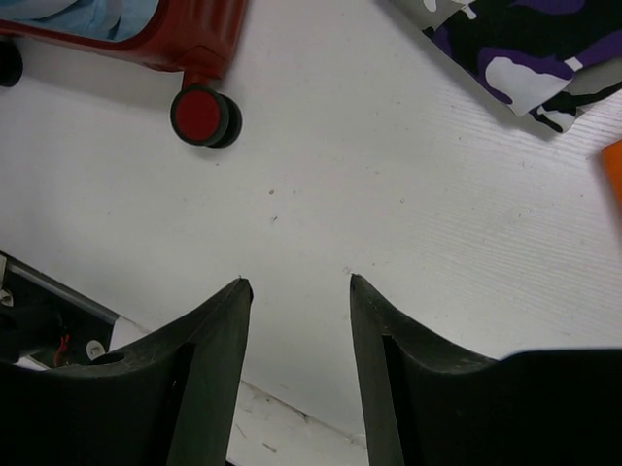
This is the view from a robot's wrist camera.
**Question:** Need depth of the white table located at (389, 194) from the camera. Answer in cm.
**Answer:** about 34.8 cm

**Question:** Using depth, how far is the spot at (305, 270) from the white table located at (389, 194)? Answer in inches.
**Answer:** about 4.3 in

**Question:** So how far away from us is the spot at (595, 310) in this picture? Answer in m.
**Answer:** about 0.302 m

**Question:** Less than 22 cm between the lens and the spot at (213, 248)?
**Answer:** no

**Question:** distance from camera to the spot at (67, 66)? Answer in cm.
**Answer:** about 46.1 cm

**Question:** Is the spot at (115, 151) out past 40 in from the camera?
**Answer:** no

